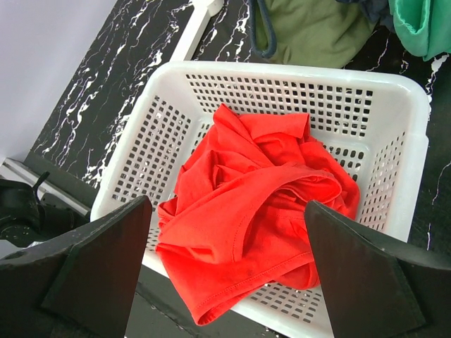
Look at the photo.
[request] With pixel x increasing to the right, is the image centre's x minus the green garment at 421,21's x-coordinate negative or positive?
[reply] negative
[request] Counting pixel columns from the left edge, does the green garment at 421,21 come after the middle column?
[reply] yes
[request] Would you be wrong to say the navy garment at 376,10 is in neither the centre nor the left of the picture?
[reply] no
